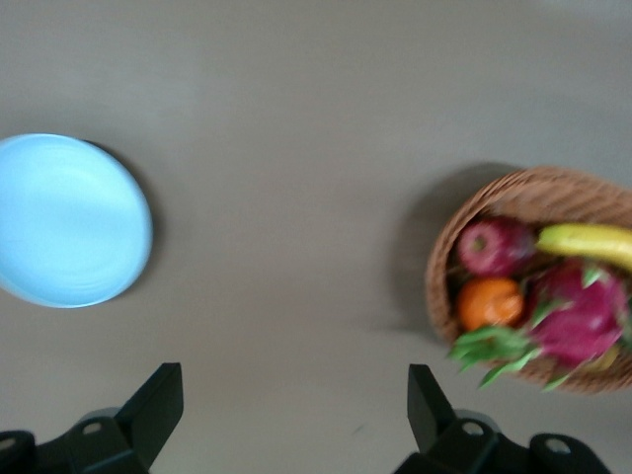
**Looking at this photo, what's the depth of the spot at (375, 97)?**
43.4 cm

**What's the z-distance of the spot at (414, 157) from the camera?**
45.2 cm

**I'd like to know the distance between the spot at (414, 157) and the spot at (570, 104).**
19.5 cm

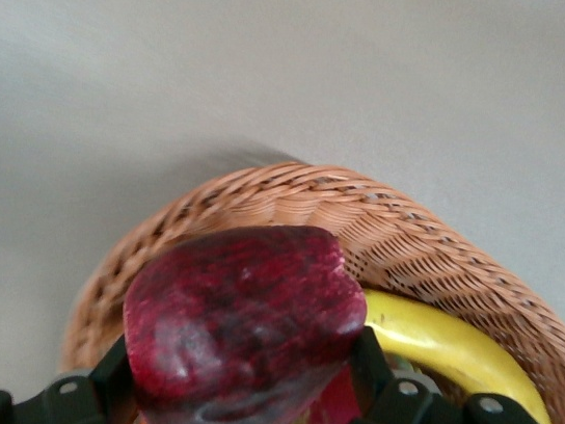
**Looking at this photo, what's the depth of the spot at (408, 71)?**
27.4 cm

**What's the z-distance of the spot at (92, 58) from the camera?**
23.6 cm

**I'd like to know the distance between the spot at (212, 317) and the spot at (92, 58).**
19.8 cm

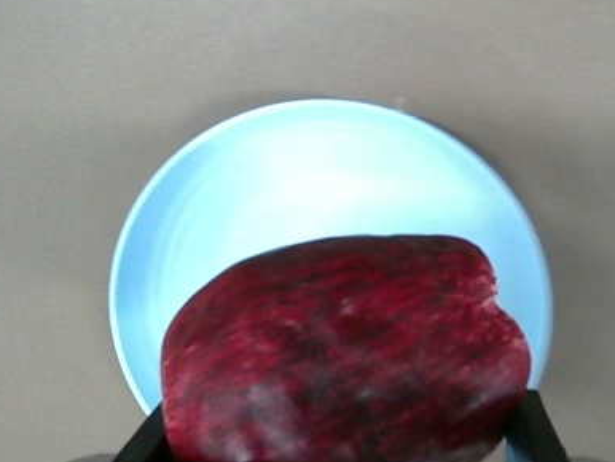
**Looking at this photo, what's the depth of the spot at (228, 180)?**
28.8 cm

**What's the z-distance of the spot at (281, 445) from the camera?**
11.6 cm

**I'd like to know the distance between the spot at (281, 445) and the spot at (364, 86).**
19.8 cm

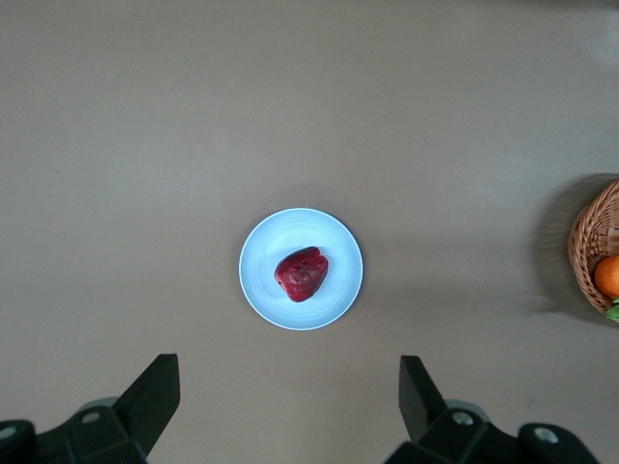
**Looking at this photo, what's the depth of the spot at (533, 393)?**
64.4 cm

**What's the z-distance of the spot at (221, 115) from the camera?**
60.8 cm

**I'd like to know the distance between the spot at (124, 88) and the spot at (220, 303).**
38.5 cm

